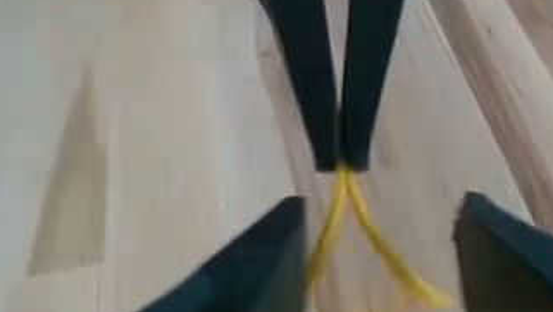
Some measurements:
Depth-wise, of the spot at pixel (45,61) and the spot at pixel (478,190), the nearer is the spot at pixel (478,190).
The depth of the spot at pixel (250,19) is 318 millimeters.
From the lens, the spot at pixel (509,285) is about 77 millimeters away.
